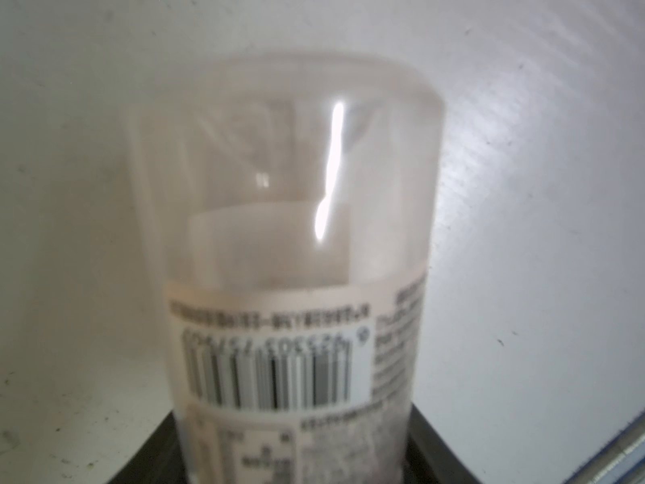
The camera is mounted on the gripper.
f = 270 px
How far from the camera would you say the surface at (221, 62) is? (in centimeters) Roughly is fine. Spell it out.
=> Nine centimetres
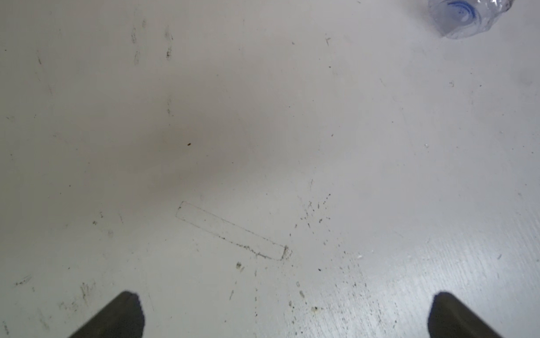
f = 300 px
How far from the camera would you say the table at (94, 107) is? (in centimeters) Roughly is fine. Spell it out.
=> Twenty-three centimetres
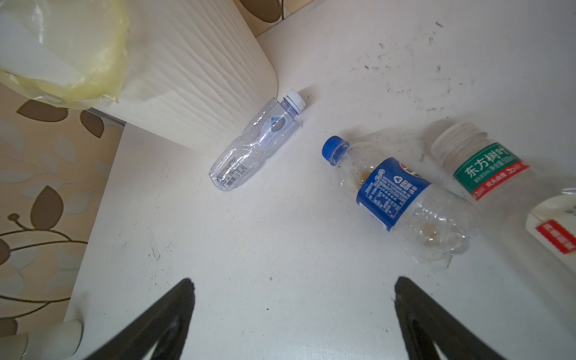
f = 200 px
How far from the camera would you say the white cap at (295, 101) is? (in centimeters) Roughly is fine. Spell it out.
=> Thirty centimetres
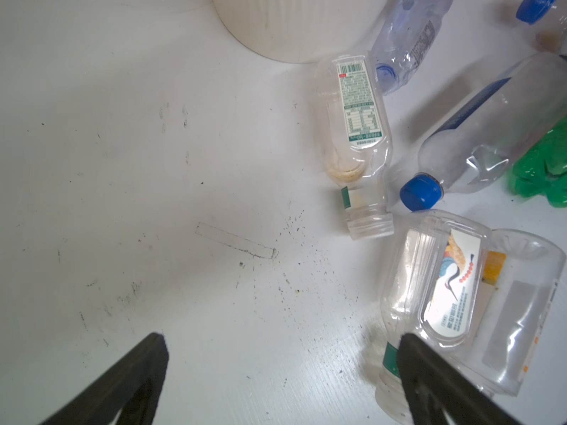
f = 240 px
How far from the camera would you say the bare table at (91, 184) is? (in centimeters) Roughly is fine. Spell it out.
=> Twenty-five centimetres
